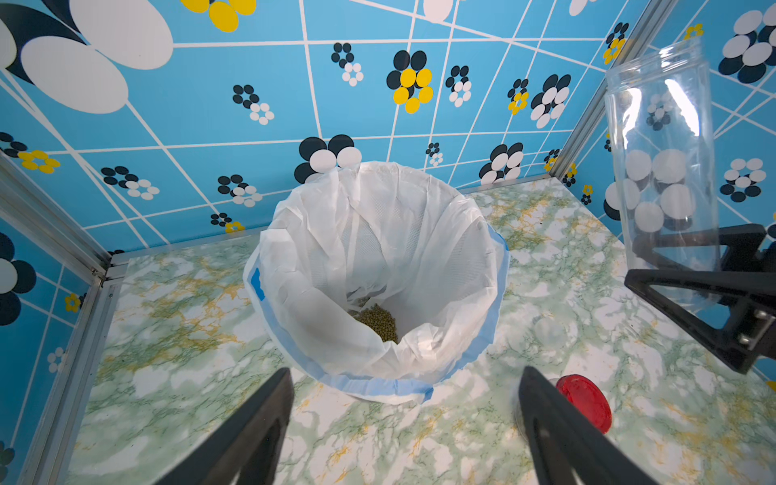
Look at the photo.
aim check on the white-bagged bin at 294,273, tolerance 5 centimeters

no

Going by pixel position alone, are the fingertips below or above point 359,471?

above

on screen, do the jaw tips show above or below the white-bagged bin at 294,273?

below

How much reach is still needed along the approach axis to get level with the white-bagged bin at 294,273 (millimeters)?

142

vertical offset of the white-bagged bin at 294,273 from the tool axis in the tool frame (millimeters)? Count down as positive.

58

